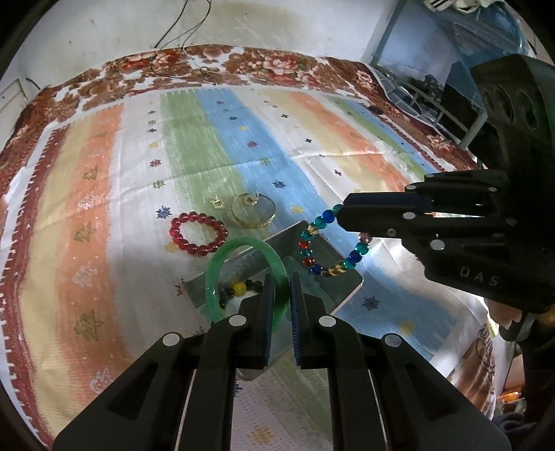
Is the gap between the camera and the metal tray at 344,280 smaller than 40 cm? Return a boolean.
True

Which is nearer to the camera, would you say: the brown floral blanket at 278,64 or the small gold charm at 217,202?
The small gold charm is in front.

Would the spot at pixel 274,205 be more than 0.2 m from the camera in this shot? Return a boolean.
True

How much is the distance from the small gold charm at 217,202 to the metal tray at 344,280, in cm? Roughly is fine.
Straight line: 21 cm.

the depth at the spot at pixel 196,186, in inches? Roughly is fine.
Roughly 12 in.

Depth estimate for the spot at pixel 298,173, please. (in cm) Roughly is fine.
39 cm or so.

